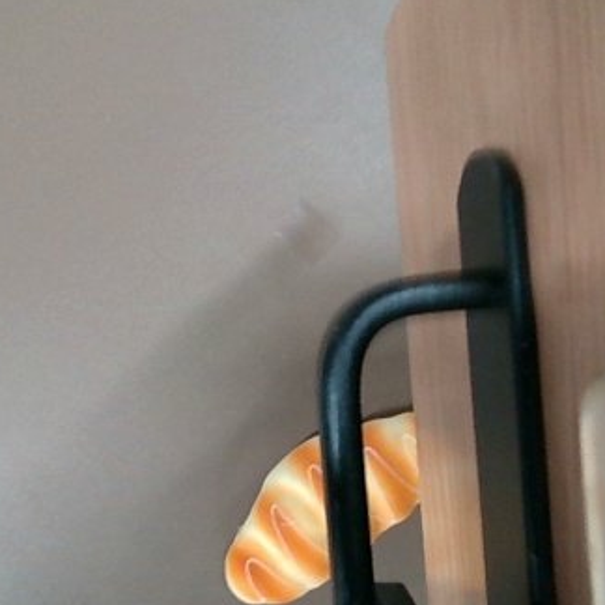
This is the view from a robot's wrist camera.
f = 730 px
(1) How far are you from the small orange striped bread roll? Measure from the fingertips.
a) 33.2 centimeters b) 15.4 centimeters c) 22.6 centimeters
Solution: c) 22.6 centimeters
